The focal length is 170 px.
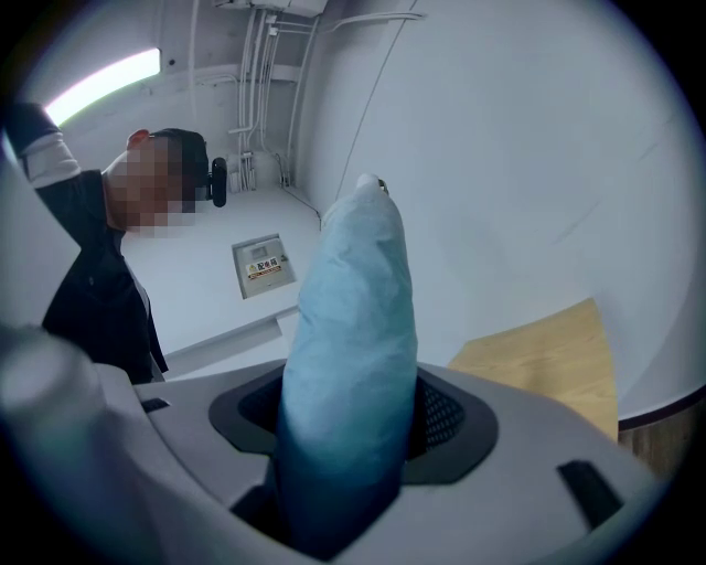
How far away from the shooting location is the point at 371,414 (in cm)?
6.5

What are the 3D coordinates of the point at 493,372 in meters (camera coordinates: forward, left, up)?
(0.385, -0.439, -0.295)

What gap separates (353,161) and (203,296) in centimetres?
152.0

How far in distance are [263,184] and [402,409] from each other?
2.33 m

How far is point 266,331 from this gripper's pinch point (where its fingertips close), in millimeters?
1317

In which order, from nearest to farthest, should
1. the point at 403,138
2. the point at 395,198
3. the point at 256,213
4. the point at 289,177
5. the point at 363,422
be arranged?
the point at 363,422 < the point at 403,138 < the point at 395,198 < the point at 256,213 < the point at 289,177

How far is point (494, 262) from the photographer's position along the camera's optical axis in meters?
0.55

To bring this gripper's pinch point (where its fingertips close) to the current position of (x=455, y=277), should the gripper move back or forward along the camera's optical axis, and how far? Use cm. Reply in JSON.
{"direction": "forward", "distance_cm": 62.7}

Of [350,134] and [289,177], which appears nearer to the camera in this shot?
[350,134]

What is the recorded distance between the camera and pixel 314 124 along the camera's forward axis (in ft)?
4.00

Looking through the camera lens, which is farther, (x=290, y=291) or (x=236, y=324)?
(x=290, y=291)

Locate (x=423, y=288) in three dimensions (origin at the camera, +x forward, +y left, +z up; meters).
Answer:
(0.919, -0.407, -0.064)

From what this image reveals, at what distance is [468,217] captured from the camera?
593 mm

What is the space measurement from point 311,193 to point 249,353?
5.495 ft

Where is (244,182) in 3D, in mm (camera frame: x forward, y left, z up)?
(1577, 1244, 1093)

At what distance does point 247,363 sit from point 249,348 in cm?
11.6

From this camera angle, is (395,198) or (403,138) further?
(395,198)

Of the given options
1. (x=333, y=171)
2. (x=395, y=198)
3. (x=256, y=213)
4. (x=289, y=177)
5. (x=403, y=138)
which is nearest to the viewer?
(x=403, y=138)

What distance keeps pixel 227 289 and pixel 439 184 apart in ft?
5.09

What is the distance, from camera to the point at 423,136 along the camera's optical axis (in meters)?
0.60

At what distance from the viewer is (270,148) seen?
1.44m

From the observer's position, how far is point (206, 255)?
1202mm

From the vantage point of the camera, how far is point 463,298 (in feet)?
2.36

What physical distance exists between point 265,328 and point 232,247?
797mm

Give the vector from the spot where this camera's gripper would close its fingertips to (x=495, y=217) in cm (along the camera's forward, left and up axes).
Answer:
(39.2, -55.0, 27.9)

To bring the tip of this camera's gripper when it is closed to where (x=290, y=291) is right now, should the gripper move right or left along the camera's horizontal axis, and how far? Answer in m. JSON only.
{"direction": "left", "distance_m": 0.486}

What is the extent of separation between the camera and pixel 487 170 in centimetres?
45.7
